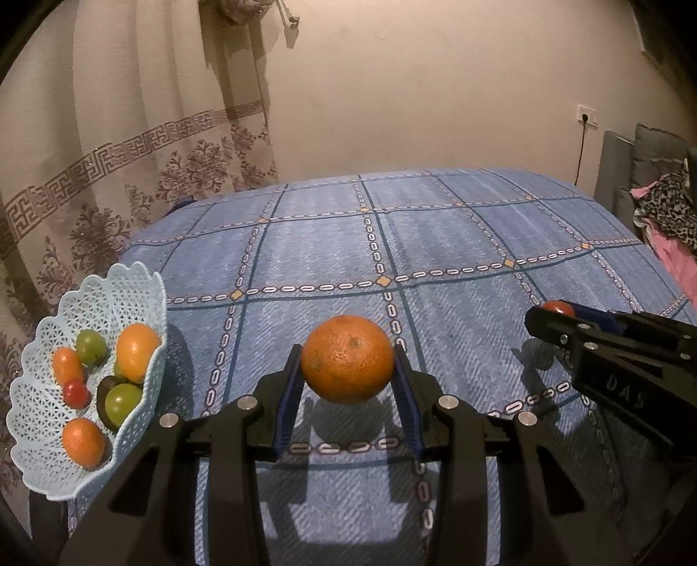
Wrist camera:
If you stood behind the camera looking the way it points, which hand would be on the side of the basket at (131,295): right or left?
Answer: Left.
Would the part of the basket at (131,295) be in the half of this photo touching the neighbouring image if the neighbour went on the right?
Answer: No.
